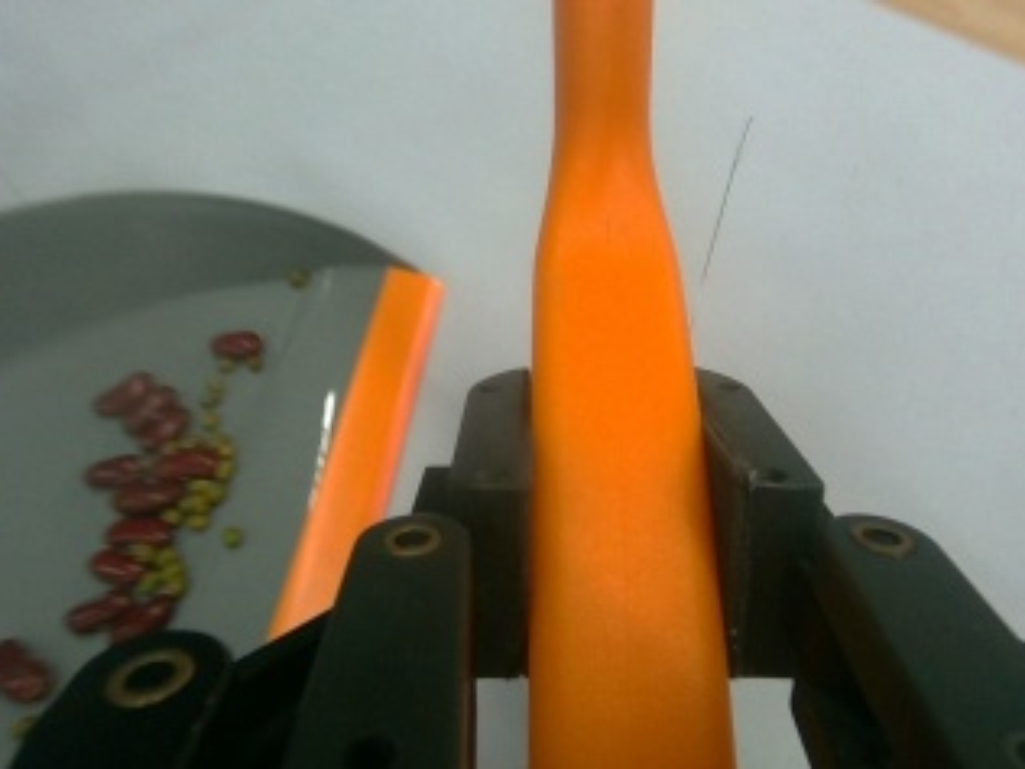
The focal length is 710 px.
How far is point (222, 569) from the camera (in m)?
0.172
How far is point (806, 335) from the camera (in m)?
0.201
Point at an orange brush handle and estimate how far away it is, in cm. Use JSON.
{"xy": [624, 653], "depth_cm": 7.6}
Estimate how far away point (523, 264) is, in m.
0.219
